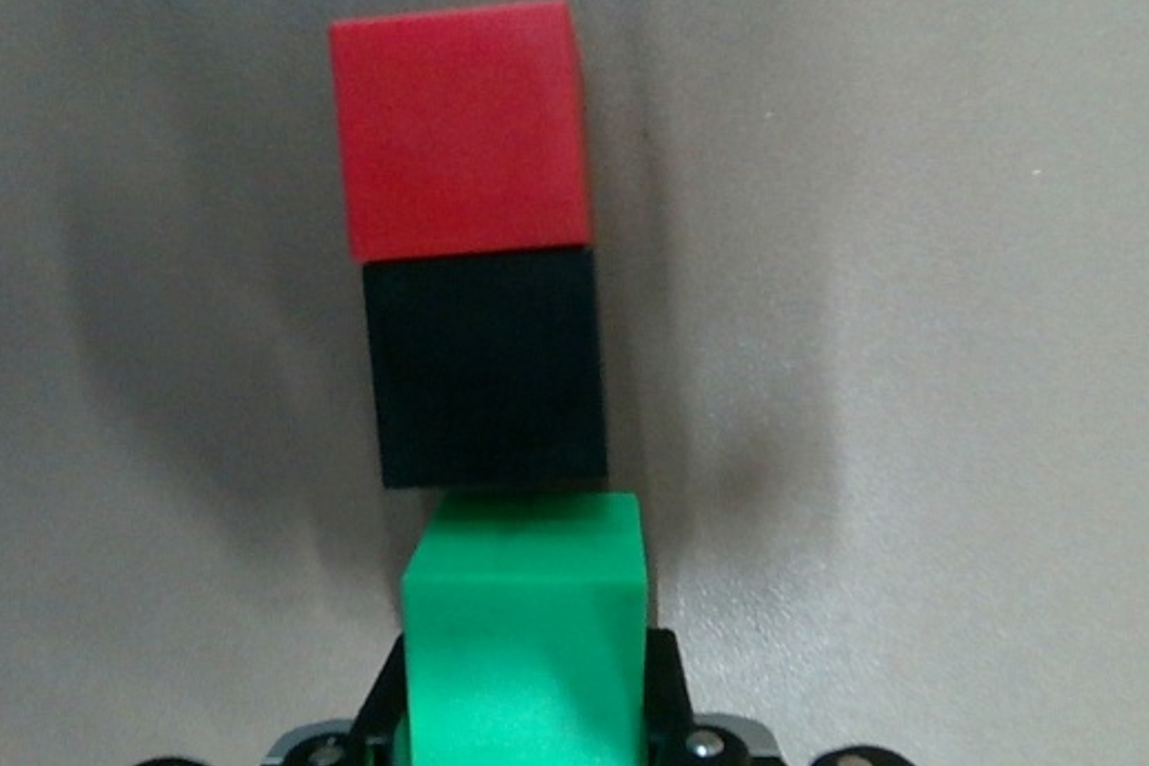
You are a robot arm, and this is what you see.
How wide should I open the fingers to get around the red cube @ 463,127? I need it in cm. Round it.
Approx. 4 centimeters
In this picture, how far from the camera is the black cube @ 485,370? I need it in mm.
Approx. 127 millimeters
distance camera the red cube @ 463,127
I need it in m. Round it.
Approx. 0.12 meters
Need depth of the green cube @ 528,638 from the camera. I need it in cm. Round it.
Approx. 12 centimeters
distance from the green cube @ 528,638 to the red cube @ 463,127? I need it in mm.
Approx. 74 millimeters
